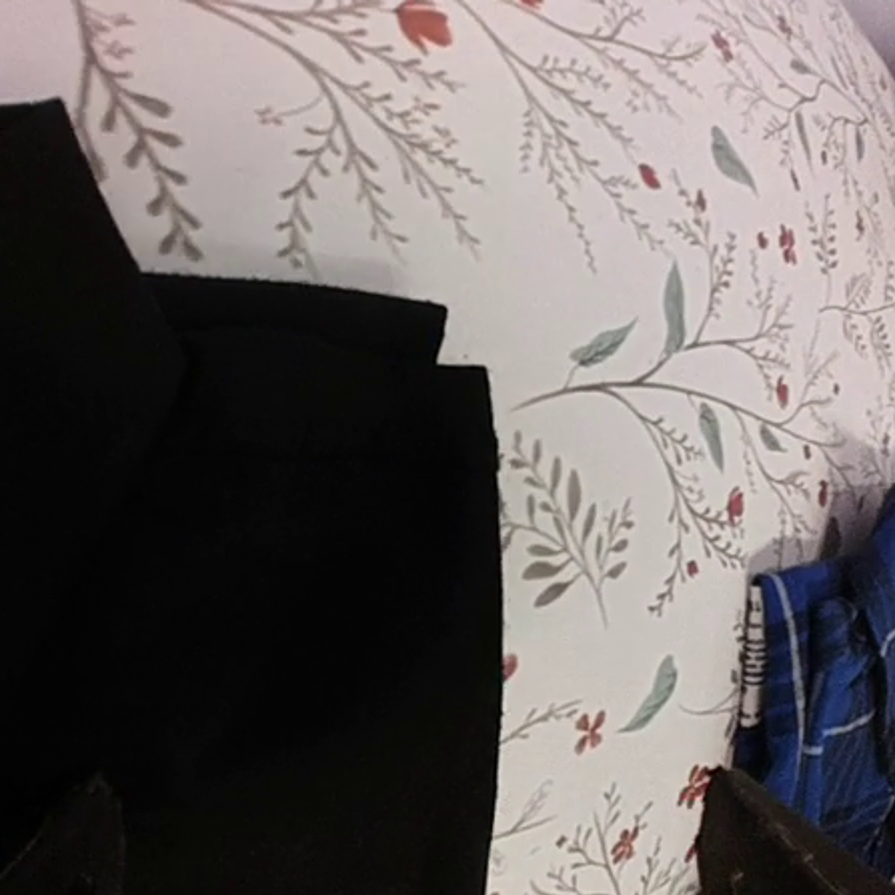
1. Is there more horizontal room between the plaid and the right edge of the photo than between it and the left edge?
A. yes
B. no
B. no
2. If this image were split down the middle into two tiles, which tile would lack the plaid, left or right?
A. left
B. right
A. left
